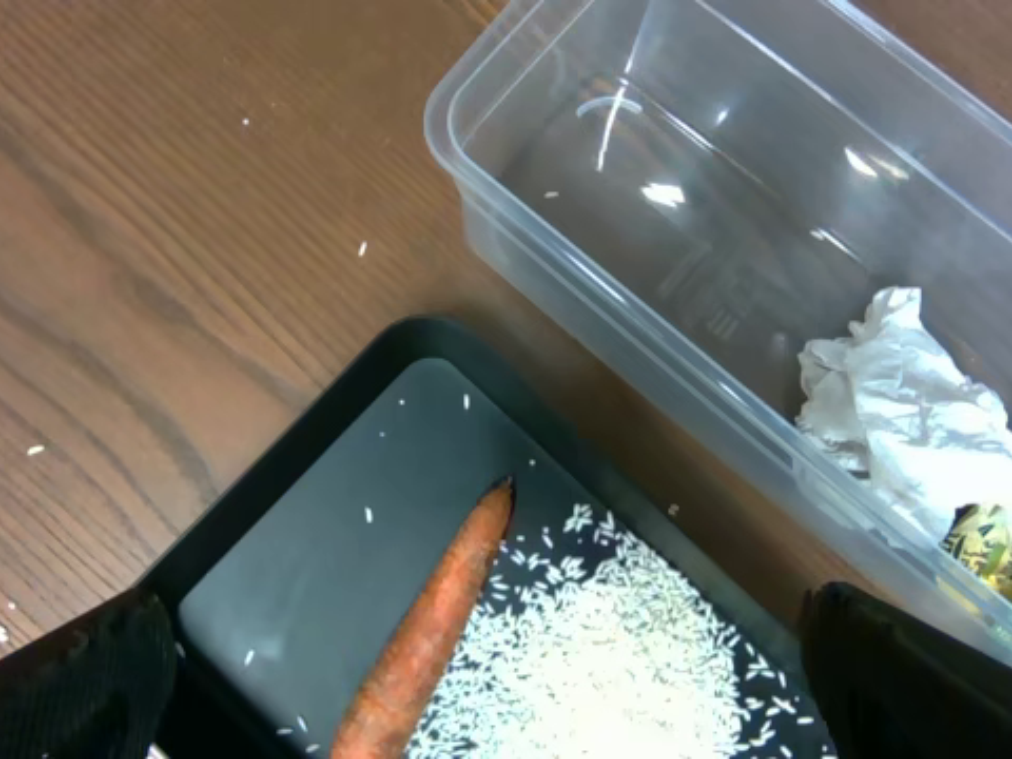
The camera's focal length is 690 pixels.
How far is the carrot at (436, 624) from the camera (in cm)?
28.1
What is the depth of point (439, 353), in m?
0.30
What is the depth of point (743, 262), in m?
0.32
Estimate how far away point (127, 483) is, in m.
0.29
